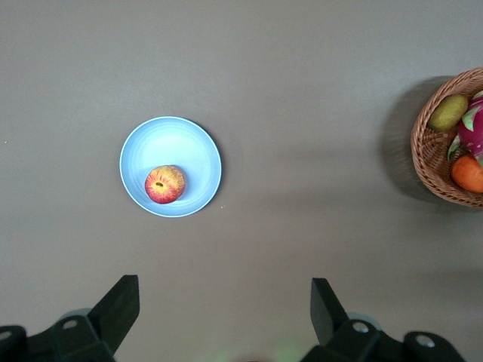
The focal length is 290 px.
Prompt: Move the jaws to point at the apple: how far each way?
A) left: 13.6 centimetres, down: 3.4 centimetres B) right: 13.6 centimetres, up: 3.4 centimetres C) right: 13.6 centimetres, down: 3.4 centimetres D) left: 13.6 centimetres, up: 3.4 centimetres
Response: D

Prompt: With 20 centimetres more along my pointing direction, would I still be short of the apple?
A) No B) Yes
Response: B

